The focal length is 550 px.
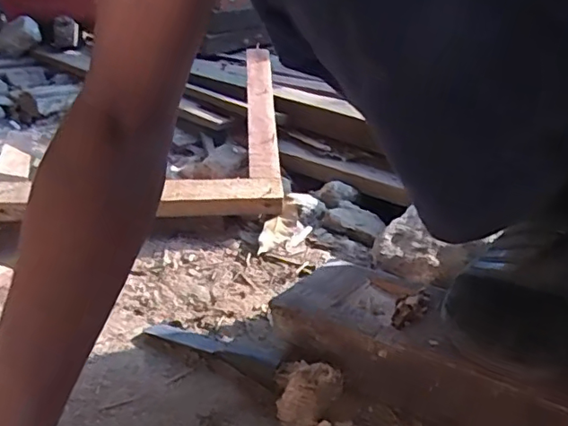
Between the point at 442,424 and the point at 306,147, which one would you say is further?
the point at 306,147

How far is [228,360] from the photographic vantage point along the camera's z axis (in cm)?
50.1

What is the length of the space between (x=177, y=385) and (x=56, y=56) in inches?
56.57

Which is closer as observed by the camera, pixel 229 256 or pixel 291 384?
pixel 291 384

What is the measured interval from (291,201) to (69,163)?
42.4 centimetres

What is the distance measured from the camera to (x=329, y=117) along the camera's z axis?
34.57 inches

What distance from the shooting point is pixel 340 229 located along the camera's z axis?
714 millimetres

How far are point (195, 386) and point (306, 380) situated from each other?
11.6 centimetres

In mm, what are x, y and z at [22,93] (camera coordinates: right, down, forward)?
(-689, -315, 1472)

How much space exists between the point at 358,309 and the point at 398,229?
17.6 centimetres

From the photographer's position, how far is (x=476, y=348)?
1.254 ft

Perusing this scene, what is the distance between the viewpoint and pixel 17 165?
78.5 cm

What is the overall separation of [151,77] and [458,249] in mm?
360

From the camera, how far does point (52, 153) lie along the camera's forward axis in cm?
33.2

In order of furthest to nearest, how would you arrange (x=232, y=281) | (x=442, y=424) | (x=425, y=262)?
(x=232, y=281)
(x=425, y=262)
(x=442, y=424)

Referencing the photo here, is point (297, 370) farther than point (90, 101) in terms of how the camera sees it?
Yes

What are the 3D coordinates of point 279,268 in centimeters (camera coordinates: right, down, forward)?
(-0.5, 6.5, 63.8)

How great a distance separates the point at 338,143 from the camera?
858 mm

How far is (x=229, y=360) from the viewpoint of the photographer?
1.643ft

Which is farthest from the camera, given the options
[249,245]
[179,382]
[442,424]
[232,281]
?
[249,245]

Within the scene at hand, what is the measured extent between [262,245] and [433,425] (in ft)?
1.052

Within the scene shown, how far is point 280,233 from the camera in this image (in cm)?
68.6

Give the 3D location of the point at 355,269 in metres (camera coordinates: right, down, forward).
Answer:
(0.070, 0.055, 0.531)
